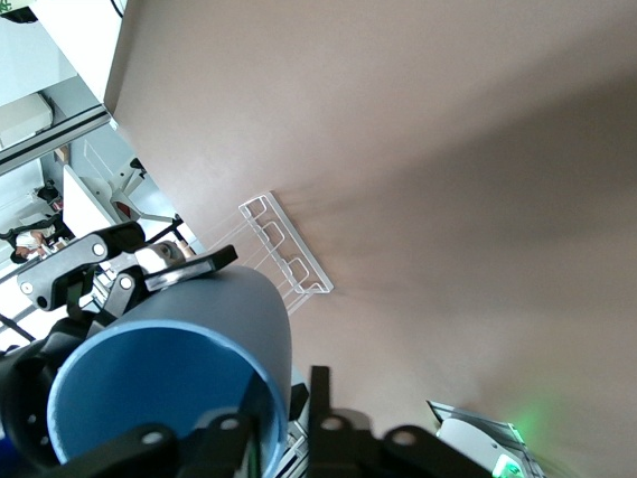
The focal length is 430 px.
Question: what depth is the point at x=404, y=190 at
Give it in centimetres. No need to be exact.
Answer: Roughly 56 centimetres.

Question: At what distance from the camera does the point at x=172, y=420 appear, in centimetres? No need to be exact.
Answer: Roughly 20 centimetres.

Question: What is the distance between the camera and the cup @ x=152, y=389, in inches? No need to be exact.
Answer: Roughly 8 inches.

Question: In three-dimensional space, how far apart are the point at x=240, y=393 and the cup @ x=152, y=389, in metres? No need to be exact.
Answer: Roughly 0.04 metres.

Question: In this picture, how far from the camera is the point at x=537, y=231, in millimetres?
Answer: Roughly 456 millimetres.

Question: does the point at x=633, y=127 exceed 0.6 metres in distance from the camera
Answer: No.

